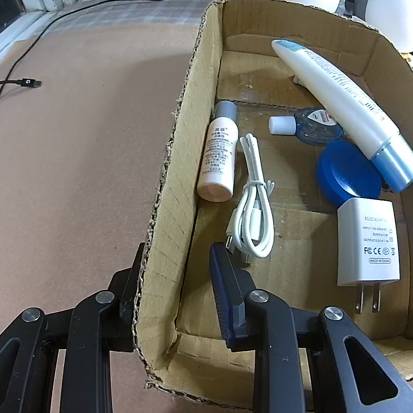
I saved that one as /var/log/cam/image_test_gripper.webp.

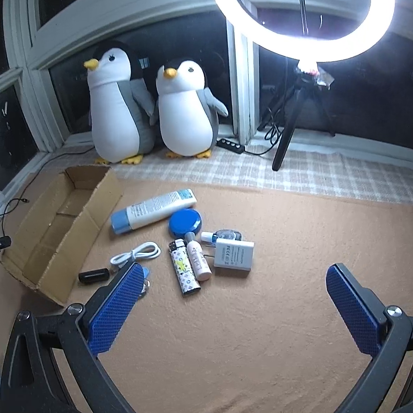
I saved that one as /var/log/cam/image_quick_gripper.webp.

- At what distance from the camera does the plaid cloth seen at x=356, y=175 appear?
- 39.6 cm
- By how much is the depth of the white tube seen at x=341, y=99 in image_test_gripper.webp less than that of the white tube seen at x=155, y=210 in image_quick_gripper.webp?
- 19.6 cm
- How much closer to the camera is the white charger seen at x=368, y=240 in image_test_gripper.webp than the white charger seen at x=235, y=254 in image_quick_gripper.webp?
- 16.0 cm
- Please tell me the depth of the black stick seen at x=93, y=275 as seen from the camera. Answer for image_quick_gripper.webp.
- 25.2 cm
